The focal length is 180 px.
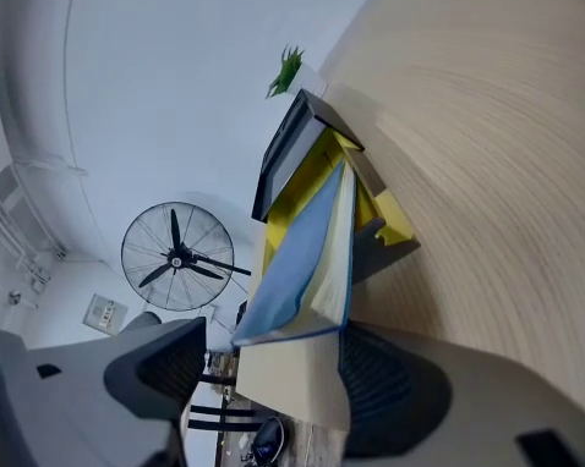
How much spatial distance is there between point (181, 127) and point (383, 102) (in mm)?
969

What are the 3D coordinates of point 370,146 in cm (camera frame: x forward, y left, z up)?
(21.5, -10.0, 11.0)

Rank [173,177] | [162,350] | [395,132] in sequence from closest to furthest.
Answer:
[162,350]
[395,132]
[173,177]

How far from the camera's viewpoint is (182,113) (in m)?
0.720

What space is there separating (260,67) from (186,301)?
1.415 meters

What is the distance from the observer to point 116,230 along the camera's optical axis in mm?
1350

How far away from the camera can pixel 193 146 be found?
2.816 ft

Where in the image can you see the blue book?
(293, 257)

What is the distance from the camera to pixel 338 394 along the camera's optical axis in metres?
0.133

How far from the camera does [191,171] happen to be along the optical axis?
974 mm

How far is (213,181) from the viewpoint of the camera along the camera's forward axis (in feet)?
3.392

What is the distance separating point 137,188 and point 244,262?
1095 millimetres

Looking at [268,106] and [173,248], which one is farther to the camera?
[173,248]

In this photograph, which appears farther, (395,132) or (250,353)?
(250,353)

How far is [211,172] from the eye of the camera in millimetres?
989

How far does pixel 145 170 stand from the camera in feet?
3.062

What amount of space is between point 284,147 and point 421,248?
1.052 feet

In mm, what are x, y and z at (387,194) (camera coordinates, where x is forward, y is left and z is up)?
(151, -82, 33)
